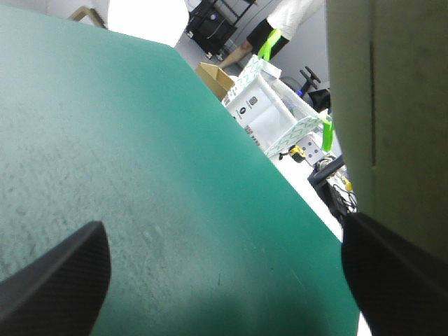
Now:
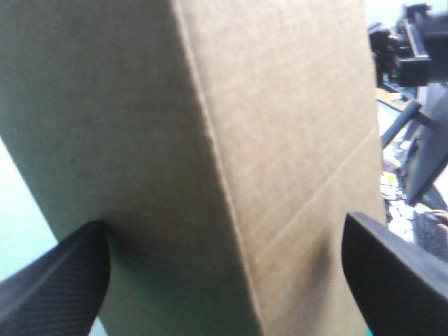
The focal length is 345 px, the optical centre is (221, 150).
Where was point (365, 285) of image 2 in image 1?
on the gripper
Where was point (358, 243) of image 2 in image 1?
on the gripper
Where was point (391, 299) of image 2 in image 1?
on the gripper
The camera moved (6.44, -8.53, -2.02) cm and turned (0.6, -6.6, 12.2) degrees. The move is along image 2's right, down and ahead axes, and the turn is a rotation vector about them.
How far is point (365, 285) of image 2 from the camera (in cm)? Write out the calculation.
Match in image 1: it moves with the camera, so can't triangulate
Estimated depth ≈ 10.4 cm
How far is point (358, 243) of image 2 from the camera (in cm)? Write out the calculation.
Match in image 1: it moves with the camera, so can't triangulate
Estimated depth ≈ 10.6 cm
